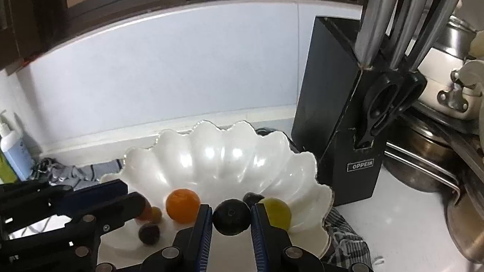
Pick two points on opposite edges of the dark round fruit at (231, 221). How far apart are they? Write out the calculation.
Physical span ≈ 2.0 cm
Opposite edges: (231, 199), (231, 235)
Span in the image = 235 - 199 = 36 px
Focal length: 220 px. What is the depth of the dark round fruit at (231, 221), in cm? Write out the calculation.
Distance from the camera = focal length · physical span / span in the image = 220 · 2.0 / 36 = 12.2 cm
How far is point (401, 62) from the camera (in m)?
0.151
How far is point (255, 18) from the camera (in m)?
0.300
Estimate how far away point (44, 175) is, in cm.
36.2
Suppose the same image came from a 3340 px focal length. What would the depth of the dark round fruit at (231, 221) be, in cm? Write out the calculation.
Distance from the camera = focal length · physical span / span in the image = 3340 · 2.0 / 36 = 185.6 cm
